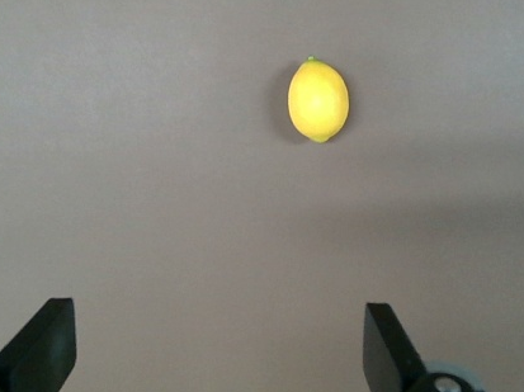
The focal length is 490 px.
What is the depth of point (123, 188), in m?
0.572
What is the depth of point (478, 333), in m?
0.572
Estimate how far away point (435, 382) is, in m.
0.106
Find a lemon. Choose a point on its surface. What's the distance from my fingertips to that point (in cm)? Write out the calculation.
Where the fingertips would meet: pixel (220, 327), depth ≈ 16.4 cm
Lemon: pixel (319, 99), depth ≈ 52.1 cm
Forward = object depth - fingertip depth = 52.1 - 16.4 = 35.7 cm
Right of the fingertips ≈ 8.2 cm
Down from the fingertips ≈ -10.6 cm
Straight-line distance = √(forward² + right² + down²) = √(35.7² + 8.2² + (-10.6)²) = 38.1 cm
